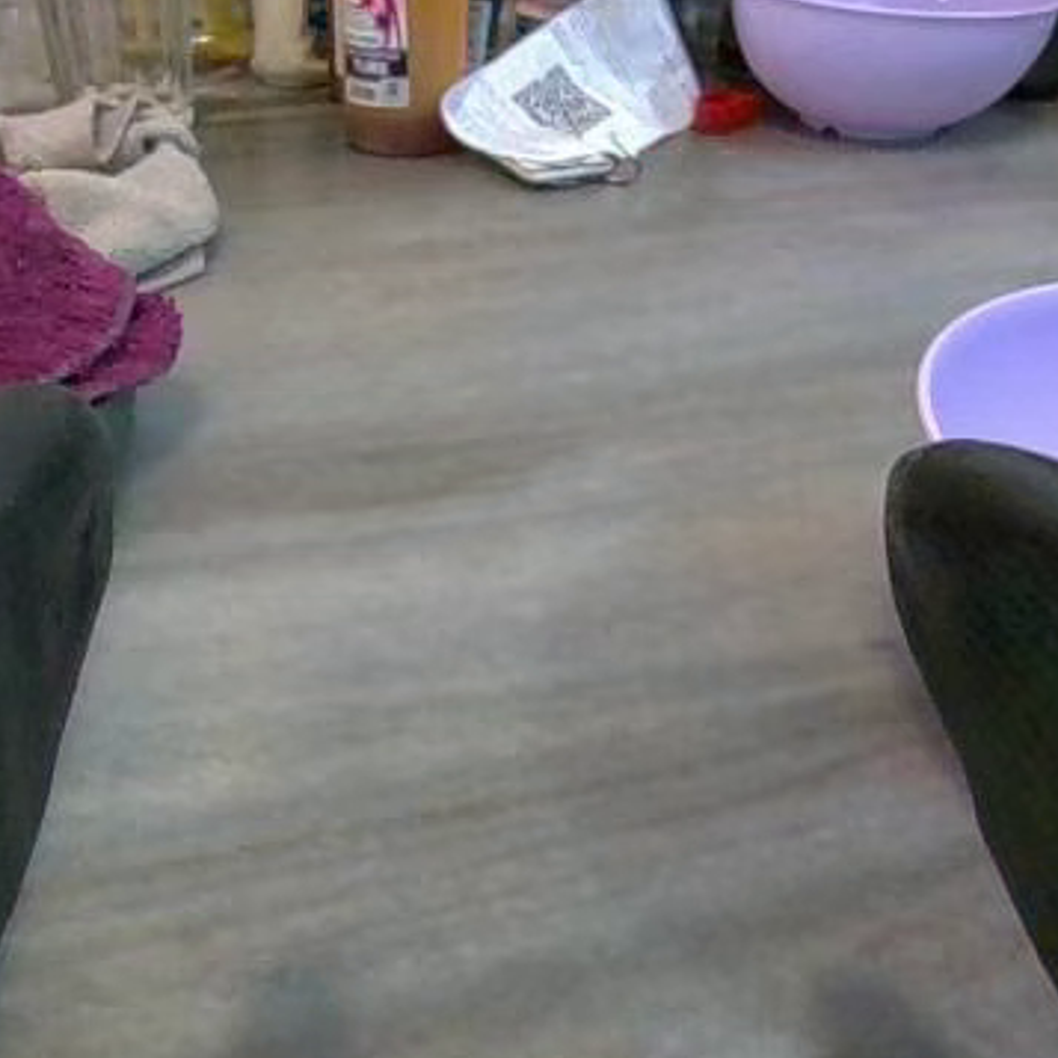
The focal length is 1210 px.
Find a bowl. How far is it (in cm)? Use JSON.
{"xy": [878, 42], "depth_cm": 47.8}
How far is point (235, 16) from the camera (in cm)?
56.9
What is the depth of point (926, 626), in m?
0.096
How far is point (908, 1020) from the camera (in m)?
0.170
